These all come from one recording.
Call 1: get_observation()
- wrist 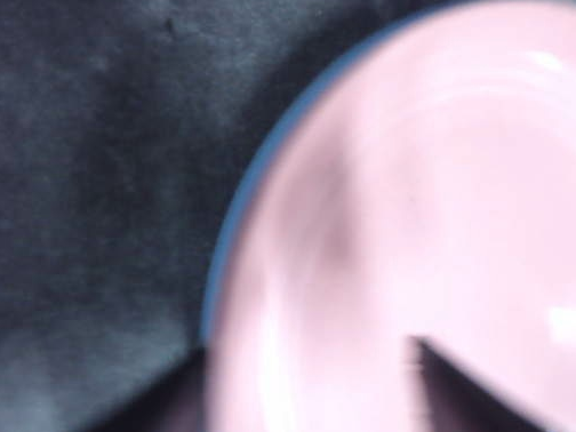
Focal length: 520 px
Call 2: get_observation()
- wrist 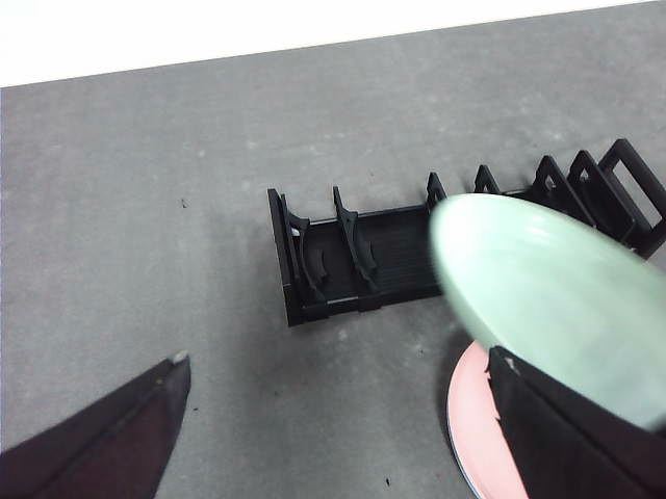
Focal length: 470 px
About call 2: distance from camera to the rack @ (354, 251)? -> 0.507 m
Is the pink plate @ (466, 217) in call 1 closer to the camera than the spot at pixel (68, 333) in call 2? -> Yep
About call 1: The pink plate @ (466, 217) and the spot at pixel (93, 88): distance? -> 0.127 m
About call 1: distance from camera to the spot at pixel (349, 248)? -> 0.161 m
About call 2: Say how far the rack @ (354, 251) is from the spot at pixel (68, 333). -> 0.298 m
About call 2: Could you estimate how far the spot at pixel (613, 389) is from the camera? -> 0.298 m
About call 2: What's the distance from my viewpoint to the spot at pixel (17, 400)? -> 0.431 m
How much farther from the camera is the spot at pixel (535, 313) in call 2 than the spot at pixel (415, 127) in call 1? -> 0.152 m
